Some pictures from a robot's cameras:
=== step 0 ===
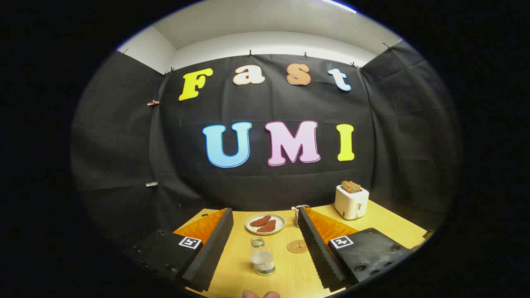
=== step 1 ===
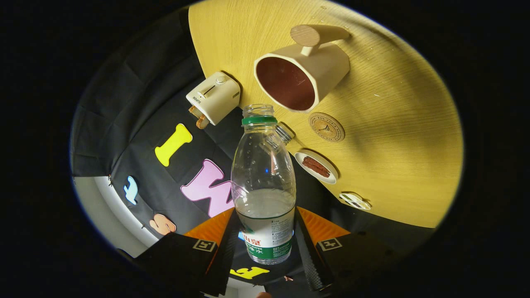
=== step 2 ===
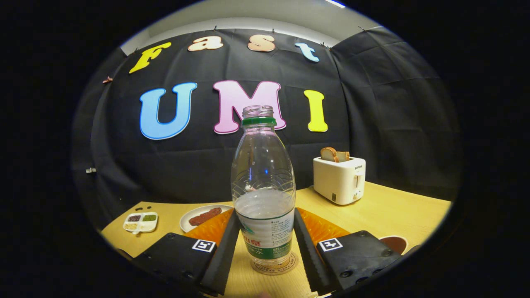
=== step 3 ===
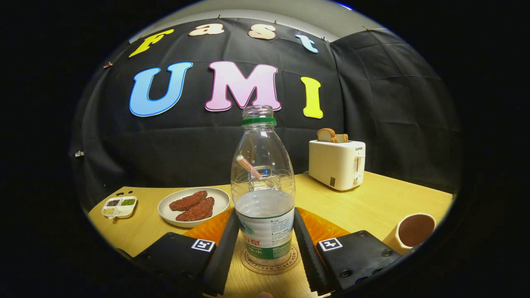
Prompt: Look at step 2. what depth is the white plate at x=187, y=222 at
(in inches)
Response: The white plate at x=187, y=222 sits about 11.5 in away.

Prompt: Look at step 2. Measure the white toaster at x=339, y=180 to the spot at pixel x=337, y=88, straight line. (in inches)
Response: Somewhere around 34.0 in.

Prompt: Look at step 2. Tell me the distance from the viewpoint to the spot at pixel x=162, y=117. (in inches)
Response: That's 16.7 in.

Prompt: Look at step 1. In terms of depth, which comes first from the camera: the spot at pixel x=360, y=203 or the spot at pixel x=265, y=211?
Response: It looks like the spot at pixel x=265, y=211 is nearer.

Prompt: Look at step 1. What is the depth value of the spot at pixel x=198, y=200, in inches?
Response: Around 24.8 in.

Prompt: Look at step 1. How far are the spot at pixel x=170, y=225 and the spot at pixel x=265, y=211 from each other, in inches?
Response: They're about 38.6 in apart.

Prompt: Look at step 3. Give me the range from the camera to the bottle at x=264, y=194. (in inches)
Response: 4.0 in or so.

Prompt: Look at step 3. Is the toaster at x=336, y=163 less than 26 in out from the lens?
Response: yes

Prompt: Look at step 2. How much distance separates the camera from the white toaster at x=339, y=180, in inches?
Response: Roughly 14.6 in.

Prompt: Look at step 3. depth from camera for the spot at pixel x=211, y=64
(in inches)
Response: It's roughly 16.5 in from the lens.

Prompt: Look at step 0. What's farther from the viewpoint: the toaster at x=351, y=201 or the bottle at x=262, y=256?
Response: It's the toaster.

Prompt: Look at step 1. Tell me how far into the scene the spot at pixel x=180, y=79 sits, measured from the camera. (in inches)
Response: Close to 24.5 in.

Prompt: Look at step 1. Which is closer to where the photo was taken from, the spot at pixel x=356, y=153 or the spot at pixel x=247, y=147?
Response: The spot at pixel x=247, y=147, I think.

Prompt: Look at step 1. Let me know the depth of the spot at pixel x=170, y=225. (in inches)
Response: The camera is 24.1 in from the spot at pixel x=170, y=225.

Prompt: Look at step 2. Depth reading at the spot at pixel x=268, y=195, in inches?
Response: The camera is 4.0 in from the spot at pixel x=268, y=195.

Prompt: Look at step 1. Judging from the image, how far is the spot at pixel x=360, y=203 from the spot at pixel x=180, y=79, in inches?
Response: Around 50.4 in, point to point.

